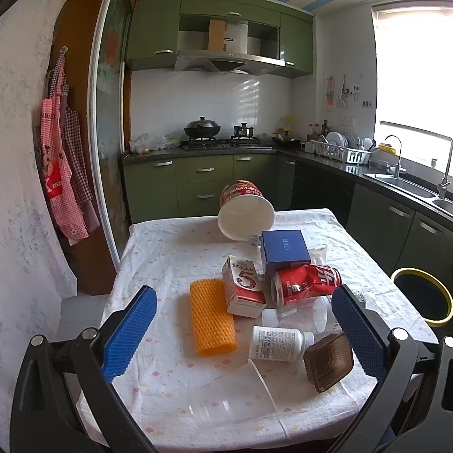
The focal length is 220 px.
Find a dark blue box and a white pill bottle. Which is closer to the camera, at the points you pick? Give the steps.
Dark blue box: at (284, 247), depth ≈ 36.3 cm
White pill bottle: at (270, 343), depth ≈ 24.1 cm
Comparison: 24.1 < 36.3
Answer: white pill bottle
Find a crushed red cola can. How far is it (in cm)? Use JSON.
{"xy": [294, 285], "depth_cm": 30.9}
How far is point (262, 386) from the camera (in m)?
0.221
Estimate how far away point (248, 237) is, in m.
0.525
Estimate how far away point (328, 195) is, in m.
1.274
